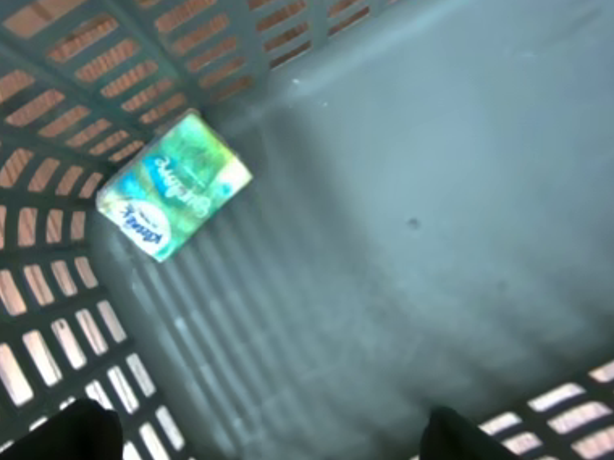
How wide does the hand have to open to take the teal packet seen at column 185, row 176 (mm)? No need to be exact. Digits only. 50
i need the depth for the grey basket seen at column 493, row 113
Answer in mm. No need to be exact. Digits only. 301
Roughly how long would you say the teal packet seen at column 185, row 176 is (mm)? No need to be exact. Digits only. 73
